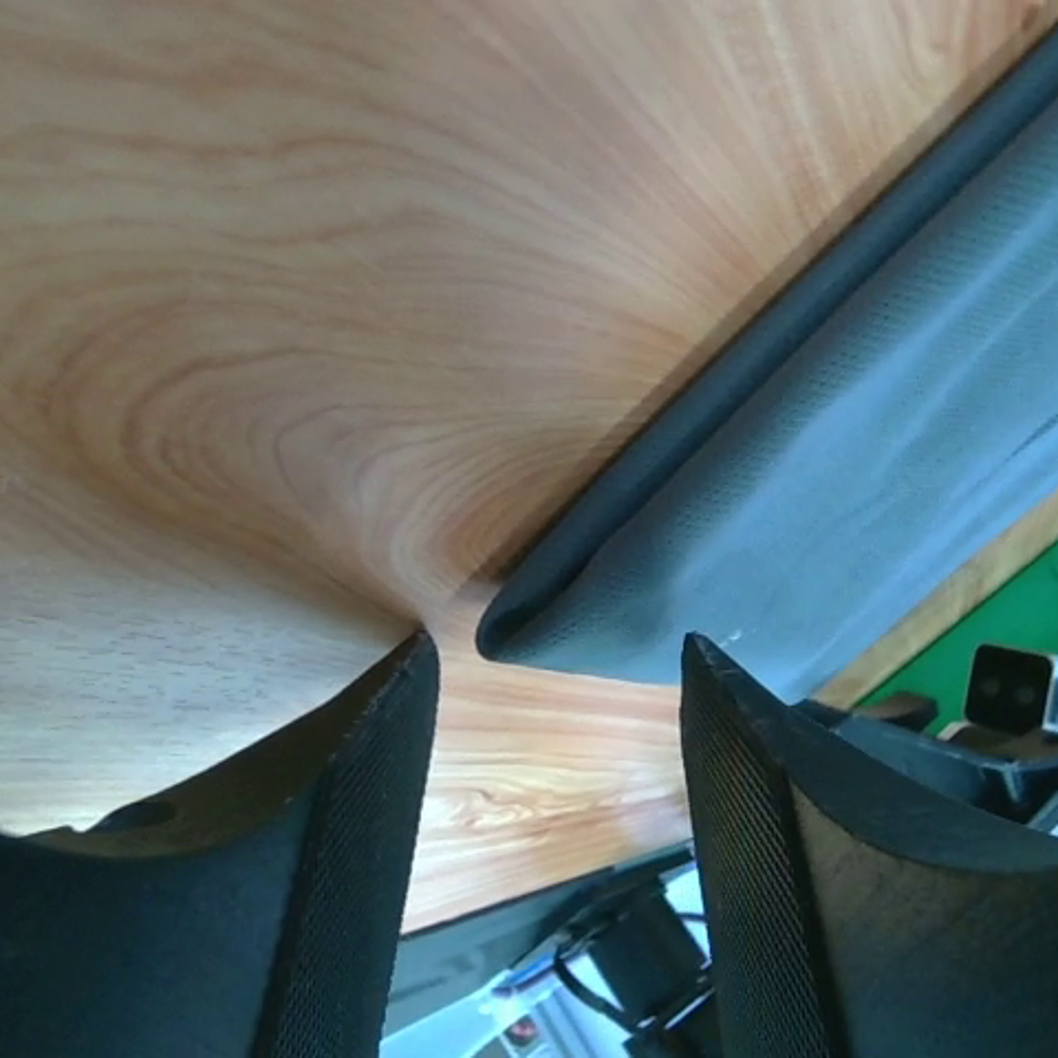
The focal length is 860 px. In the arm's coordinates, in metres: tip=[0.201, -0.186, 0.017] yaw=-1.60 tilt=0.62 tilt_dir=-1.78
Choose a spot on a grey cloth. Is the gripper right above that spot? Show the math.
Grey cloth: at (973, 320)
Going straight down, the gripper lands at: (552, 653)
Offset right in the picture ≈ 0.087 m
Offset up in the picture ≈ 0.035 m
Picture right, in the arm's axes = (cos(yaw), sin(yaw)) = (cos(-1.60), sin(-1.60)) = (-0.029, -1.000)
Picture up, in the arm's axes = (-sin(yaw), cos(yaw)) = (1.000, -0.029)
Move = offset right * picture right + offset up * picture up = 0.087 * (-0.029, -1.000) + 0.035 * (1.000, -0.029) = (0.032, -0.088) m
Target = tip + move = (0.201, -0.186) + (0.032, -0.088) = (0.233, -0.274) m
Distance to move = sqrt(0.032^2 + (-0.088)^2) = 0.094 m
Lined up (within 0.02 m)? 0.094 >= 0.02, so no
